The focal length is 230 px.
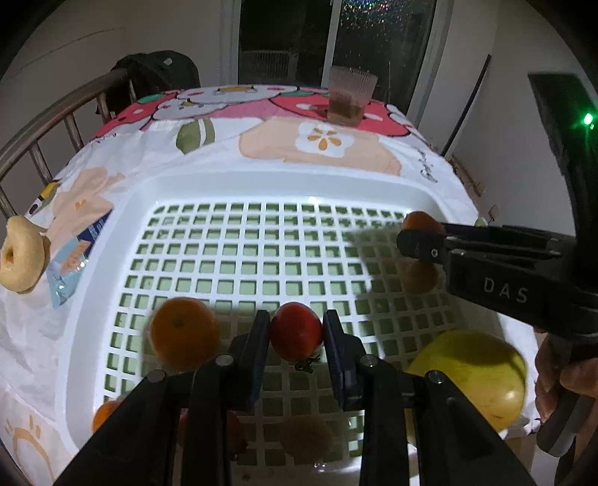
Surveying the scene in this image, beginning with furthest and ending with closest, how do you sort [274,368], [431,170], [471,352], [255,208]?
[431,170] > [255,208] > [274,368] > [471,352]

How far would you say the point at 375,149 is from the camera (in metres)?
0.286

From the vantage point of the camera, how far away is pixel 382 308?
6.01 inches

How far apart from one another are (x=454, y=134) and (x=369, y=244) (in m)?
2.049

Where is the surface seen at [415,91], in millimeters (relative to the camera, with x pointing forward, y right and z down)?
(1299, 966, -1333)

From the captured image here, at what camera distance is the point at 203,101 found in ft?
1.401

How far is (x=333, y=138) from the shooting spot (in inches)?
11.34

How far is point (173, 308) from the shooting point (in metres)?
0.105

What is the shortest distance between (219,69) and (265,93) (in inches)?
55.32

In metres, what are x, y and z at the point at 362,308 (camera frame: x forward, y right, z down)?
(0.151, 0.046, 0.035)

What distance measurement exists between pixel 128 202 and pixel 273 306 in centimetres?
15.9

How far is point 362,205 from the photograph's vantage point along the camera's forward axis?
0.701 feet

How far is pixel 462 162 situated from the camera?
144.5 cm

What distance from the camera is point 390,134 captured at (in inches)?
14.96

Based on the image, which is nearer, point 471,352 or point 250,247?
point 471,352

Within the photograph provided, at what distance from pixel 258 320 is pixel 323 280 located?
6.8 cm

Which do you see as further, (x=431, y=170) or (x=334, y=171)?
(x=431, y=170)

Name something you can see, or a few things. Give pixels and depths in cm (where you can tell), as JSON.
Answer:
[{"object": "big yellow-green fruit", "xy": [475, 374], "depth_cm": 6.7}, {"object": "doughnut-shaped bun", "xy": [20, 262]}, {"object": "orange", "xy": [182, 333], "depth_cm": 9.9}, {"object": "plastic cup", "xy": [351, 95], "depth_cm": 32.3}, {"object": "red tomato", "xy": [297, 331], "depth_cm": 10.6}, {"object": "white slotted plastic basket", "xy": [101, 262], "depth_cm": 12.8}]
